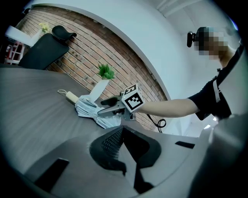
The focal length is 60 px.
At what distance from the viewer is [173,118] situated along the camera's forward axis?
1.057m

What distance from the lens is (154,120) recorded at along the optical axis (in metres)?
1.091

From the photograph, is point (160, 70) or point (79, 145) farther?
point (160, 70)

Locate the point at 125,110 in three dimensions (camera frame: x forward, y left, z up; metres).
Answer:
(0.210, -0.007, -0.044)

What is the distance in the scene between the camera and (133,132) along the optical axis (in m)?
0.082

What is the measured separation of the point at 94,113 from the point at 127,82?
1.839ft

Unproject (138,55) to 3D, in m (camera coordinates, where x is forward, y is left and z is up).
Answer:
(0.606, -0.172, 0.518)

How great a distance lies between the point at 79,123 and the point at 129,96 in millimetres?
213

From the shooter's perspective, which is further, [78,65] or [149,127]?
[149,127]

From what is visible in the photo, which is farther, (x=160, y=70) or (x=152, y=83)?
(x=152, y=83)

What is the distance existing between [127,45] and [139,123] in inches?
45.76

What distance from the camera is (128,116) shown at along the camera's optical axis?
0.759 ft

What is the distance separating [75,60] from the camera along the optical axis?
0.446 metres

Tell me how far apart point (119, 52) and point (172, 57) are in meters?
0.855

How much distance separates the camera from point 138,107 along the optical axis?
0.675 ft

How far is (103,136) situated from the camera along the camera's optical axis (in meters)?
0.069

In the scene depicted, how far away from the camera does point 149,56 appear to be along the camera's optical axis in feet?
1.819
